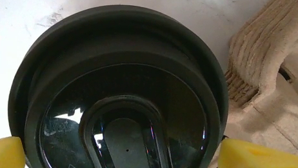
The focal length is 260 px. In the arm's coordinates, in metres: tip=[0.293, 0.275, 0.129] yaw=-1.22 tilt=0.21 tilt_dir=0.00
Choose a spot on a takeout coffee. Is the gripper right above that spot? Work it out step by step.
Takeout coffee: pixel (118, 110)
Where the gripper would land: (121, 149)
Error right in the image ≈ 0.000 m
Error up in the image ≈ 0.016 m
Image right, in the arm's axes = (cos(yaw), sin(yaw)) = (cos(-1.22), sin(-1.22)) = (0.344, -0.939)
Image up, in the arm's axes = (-sin(yaw), cos(yaw)) = (0.939, 0.344)
Move = error right × image right + error up × image up = 0.000 × (0.344, -0.939) + 0.016 × (0.939, 0.344) = (0.015, 0.006) m
New position = tip + move = (0.293, 0.275) + (0.015, 0.006) = (0.308, 0.281) m
Length of the move = √(0.015² + 0.006²) = 0.016 m
Lined up (within 0.02 m)? 0.016 < 0.02, so yes
